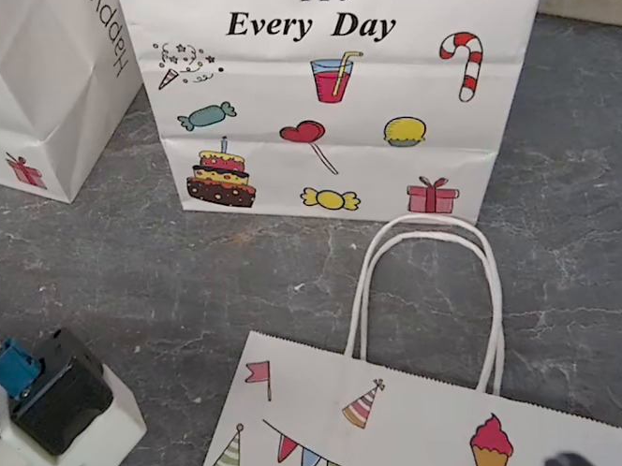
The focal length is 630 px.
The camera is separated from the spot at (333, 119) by 0.38m.
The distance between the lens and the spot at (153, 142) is 0.51m.
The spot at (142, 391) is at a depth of 0.40m.
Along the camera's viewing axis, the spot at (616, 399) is 0.39m out.
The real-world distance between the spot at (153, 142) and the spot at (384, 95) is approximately 0.23m.
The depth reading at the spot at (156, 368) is 0.41m.
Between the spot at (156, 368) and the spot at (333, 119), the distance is 0.19m.
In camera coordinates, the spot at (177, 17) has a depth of 0.32m.
